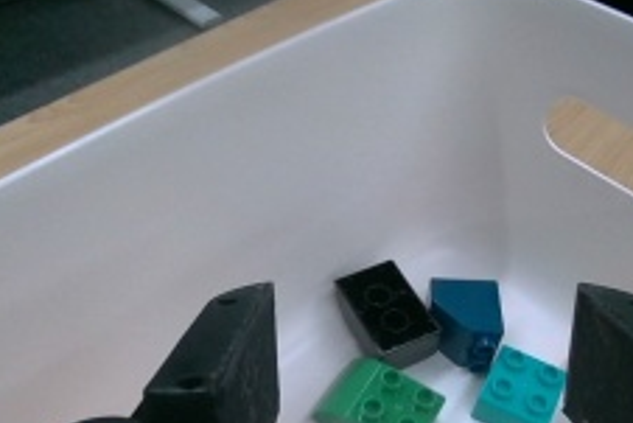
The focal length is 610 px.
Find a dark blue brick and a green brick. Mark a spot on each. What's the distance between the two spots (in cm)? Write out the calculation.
Dark blue brick: at (469, 309), depth ≈ 27.1 cm
Green brick: at (382, 413), depth ≈ 24.9 cm
Gap across the image ≈ 5.7 cm
Depth gap = 27.1 - 24.9 = 2.2 cm
Distance = sqrt(gap across the image^2 + depth gap^2) = sqrt(5.7^2 + 2.2^2) = 6.1 cm
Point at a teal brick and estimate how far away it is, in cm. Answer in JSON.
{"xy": [519, 393], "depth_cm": 26.2}
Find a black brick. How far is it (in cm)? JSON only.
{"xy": [387, 309], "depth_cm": 27.7}
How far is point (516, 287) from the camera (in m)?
0.313
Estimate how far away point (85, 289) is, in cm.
18.7
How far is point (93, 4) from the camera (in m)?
1.686
